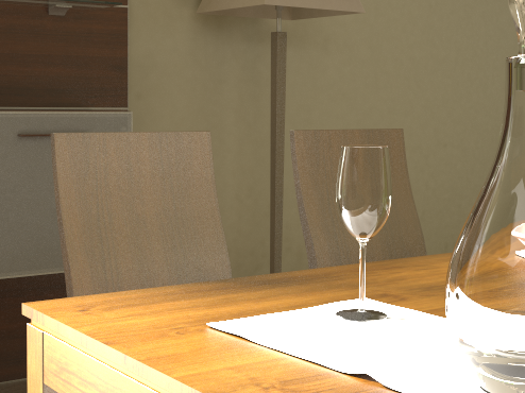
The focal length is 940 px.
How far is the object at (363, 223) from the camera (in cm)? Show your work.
Endpoints: (362, 145), (362, 321)
True size ≈ 23.8 cm
Size in pixels = 321 - 145 = 176 px
Depth = focal length · true size / size in pixels = 940 · 23.8 / 176 = 127.1 cm
